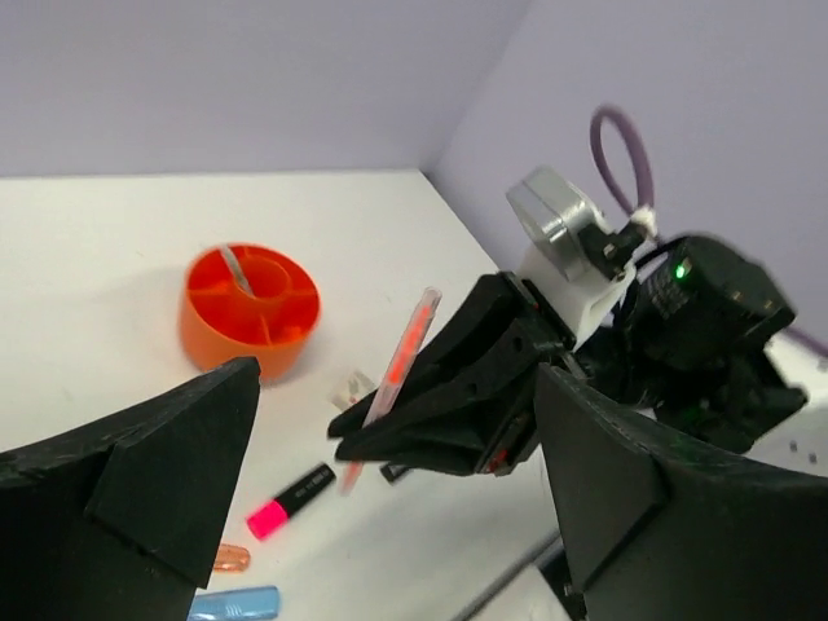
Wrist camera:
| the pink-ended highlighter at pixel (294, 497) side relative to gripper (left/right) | left |
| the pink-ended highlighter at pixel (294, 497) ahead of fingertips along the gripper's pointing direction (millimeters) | 103 |
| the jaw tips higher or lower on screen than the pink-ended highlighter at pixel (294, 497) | higher |
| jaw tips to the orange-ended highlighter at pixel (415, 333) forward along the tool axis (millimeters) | 80 |
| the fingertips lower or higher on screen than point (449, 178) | lower |
